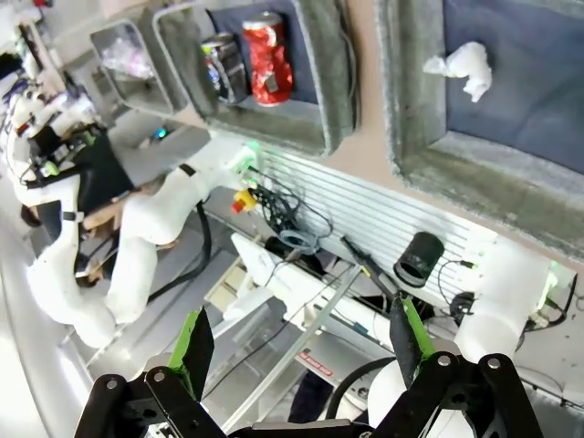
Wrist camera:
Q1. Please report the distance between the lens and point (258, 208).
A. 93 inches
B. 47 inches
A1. B

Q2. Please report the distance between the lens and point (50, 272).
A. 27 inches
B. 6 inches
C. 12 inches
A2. A

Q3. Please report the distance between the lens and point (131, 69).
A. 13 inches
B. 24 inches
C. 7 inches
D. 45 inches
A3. B

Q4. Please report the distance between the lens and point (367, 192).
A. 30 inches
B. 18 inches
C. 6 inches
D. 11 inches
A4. A

